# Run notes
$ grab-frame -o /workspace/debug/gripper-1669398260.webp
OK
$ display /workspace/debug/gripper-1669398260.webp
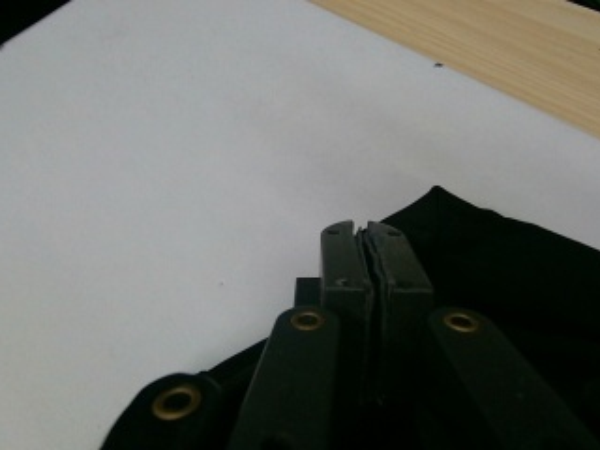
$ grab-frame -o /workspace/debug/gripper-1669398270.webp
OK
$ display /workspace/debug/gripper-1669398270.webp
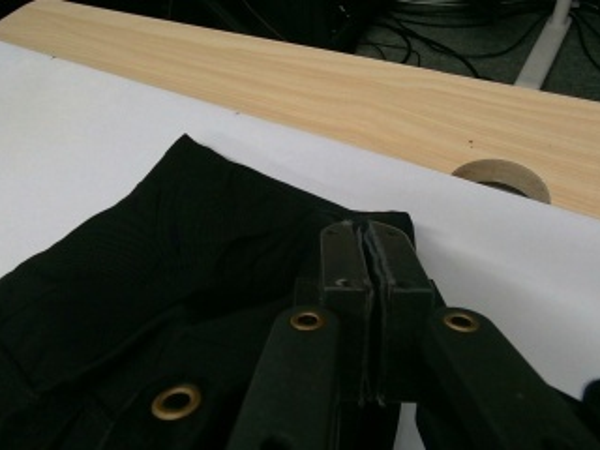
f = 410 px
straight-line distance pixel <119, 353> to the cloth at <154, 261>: 2.3 inches
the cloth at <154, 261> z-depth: 7.1 inches
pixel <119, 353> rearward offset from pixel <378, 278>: 1.7 inches
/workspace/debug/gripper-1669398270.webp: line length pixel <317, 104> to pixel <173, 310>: 6.7 inches
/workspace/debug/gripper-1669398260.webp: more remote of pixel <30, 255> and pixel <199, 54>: Pixel <199, 54>
